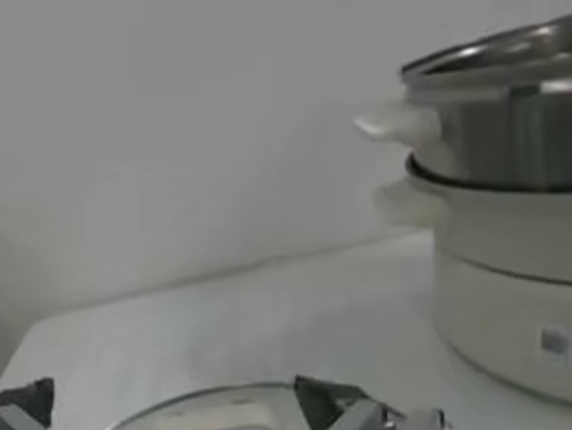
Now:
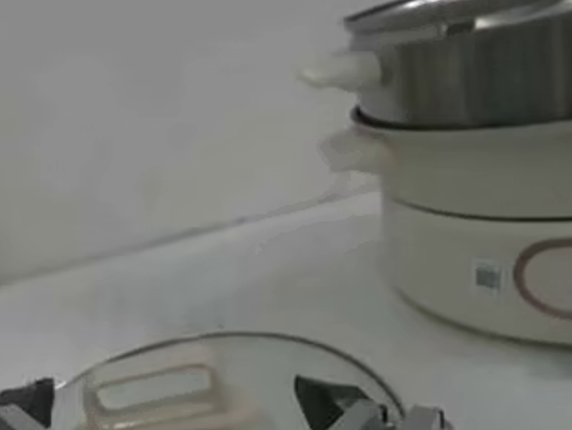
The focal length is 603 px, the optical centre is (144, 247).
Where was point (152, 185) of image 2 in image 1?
[192, 222]
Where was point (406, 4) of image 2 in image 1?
[462, 51]
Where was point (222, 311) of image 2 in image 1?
[267, 358]
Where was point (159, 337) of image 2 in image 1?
[204, 384]
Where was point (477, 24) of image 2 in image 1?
[545, 88]
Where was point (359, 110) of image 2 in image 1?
[414, 161]
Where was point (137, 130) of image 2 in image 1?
[179, 167]
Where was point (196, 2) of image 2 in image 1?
[241, 42]
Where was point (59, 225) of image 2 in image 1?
[98, 260]
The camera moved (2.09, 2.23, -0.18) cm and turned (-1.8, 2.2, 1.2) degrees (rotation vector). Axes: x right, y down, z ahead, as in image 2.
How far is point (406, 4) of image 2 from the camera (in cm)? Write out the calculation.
In image 1: (462, 51)
Lens distortion: small
Corrected for the turn = (462, 51) rotated by (1.8, -2.2, -1.2) degrees = (432, 27)
Parallax in x = 432 - 406 = 26 px
Pixels from centre = 432 - 144 = 288 px
Depth = (focal length * move right - pixels from centre * move ahead) / parallax = (603 * 2.09 - 288 * (-0.18)) / 26 = (1260.27 - (-51.84)) / 26 = 1312.11 / 26 = 50.5 cm
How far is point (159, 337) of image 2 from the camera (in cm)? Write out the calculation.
In image 1: (204, 384)
Lens distortion: small
Corrected for the turn = (204, 384) rotated by (1.8, -2.2, -1.2) degrees = (183, 363)
Parallax in y = 363 - 337 = 26 px
Pixels from centre = 363 - 247 = 116 px
Depth = (focal length * move down - pixels from centre * move ahead) / parallax = (603 * 2.23 - 116 * (-0.18)) / 26 = (1344.69 - (-20.88)) / 26 = 1365.57 / 26 = 52.5 cm
